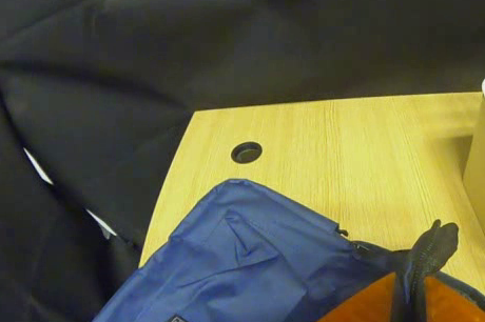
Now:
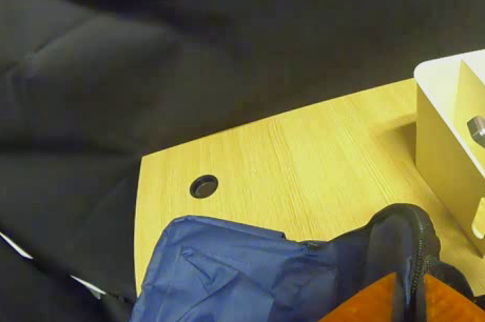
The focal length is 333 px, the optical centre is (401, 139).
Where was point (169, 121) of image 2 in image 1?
[228, 84]
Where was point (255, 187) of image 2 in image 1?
[297, 165]
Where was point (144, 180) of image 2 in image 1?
[190, 134]
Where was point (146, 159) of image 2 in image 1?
[197, 114]
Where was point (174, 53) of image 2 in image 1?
[248, 19]
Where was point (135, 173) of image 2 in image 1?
[183, 125]
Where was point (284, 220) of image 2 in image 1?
[316, 203]
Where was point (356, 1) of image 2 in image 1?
[440, 1]
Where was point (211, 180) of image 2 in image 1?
[255, 148]
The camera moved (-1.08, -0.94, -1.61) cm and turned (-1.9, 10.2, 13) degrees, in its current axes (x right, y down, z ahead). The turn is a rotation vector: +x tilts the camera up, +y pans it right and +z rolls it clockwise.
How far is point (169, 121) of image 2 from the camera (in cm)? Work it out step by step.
In image 1: (228, 84)
Lens distortion: too large to triangulate
Depth ≈ 48.1 cm
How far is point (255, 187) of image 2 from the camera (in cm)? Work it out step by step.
In image 1: (297, 165)
Lens distortion: too large to triangulate
Depth ≈ 49.8 cm
